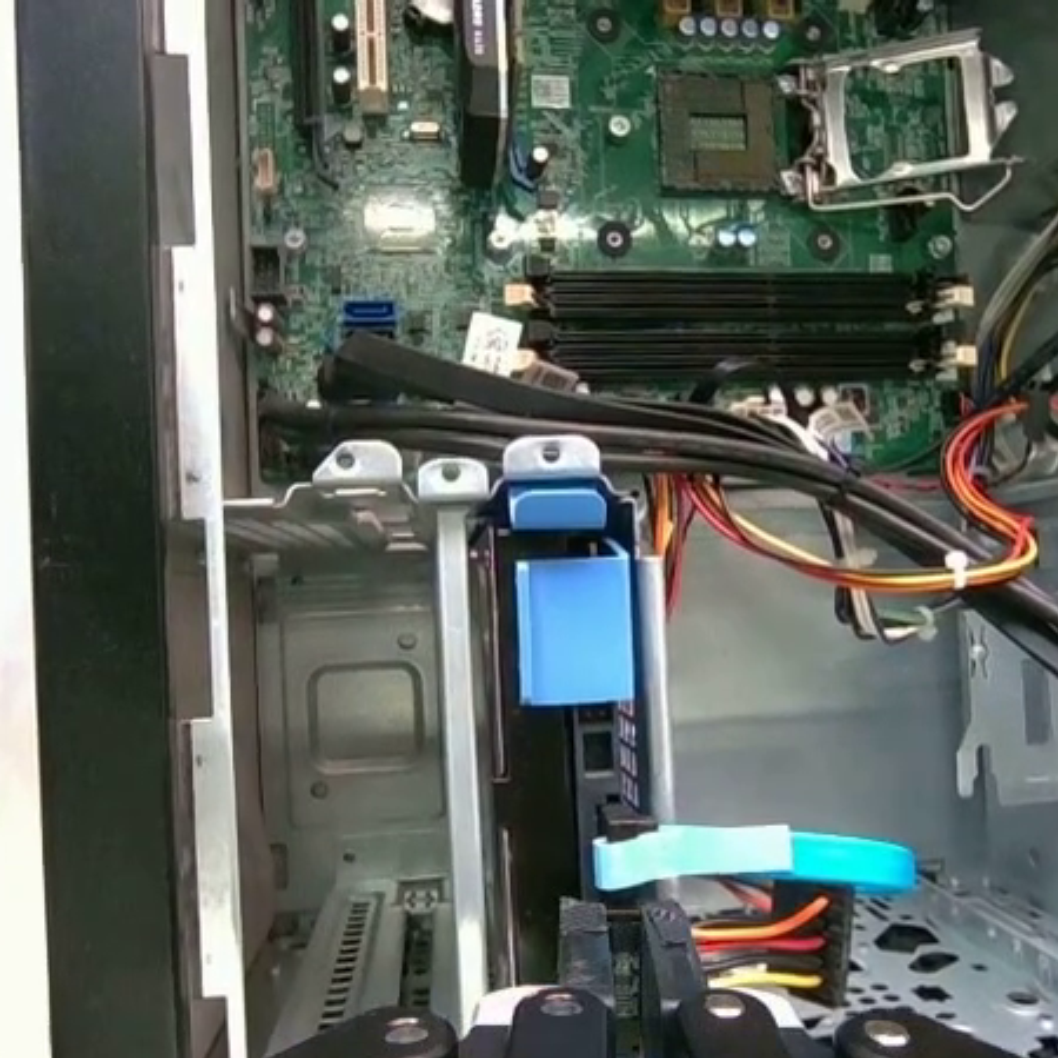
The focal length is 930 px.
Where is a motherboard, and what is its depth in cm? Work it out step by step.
Location: (556, 170)
Endpoints: (248, 231), (953, 231)
Size in pixels = 953 - 248 = 705 px
Real size ≈ 24.3 cm
Distance = focal length · real size / size in pixels = 930 · 24.3 / 705 = 32.1 cm
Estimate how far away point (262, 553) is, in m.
0.305
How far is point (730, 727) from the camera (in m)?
0.334
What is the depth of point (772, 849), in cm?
16.3
